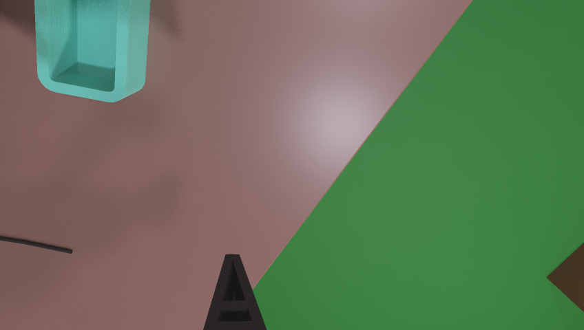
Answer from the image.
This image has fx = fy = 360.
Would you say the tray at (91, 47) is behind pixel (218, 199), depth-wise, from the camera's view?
no
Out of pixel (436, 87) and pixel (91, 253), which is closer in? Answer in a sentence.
That would be pixel (91, 253).
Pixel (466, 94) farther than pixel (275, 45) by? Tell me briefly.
Approximately 905 millimeters.
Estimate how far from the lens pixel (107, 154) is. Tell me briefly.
315 millimeters from the camera.
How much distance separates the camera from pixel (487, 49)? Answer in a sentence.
I'd say 1143 millimeters.
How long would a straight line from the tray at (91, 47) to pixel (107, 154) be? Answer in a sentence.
I get 91 millimeters.
